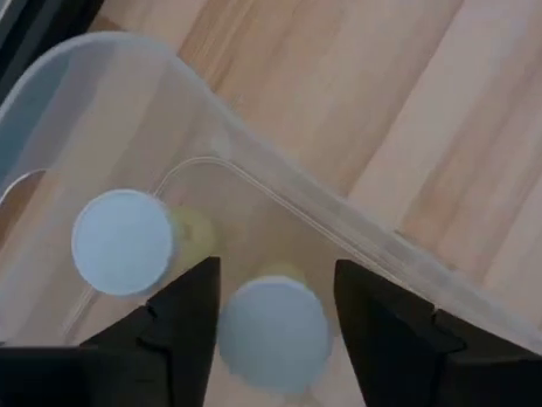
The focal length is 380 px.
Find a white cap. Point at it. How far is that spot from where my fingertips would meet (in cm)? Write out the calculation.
Where the fingertips would meet: at (285, 280), depth ≈ 11.0 cm
White cap: at (124, 233), depth ≈ 8.9 cm
Ahead = object depth - fingertip depth = 8.9 - 11.0 = -2.1 cm
Right of the fingertips ≈ -4.0 cm
Down from the fingertips ≈ -1.5 cm
Distance = sqrt(ahead^2 + right^2 + down^2) = sqrt((-2.1)^2 + (-4.0)^2 + (-1.5)^2) = 4.8 cm
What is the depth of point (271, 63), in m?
0.15
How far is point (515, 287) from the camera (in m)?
0.14
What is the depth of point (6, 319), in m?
0.16
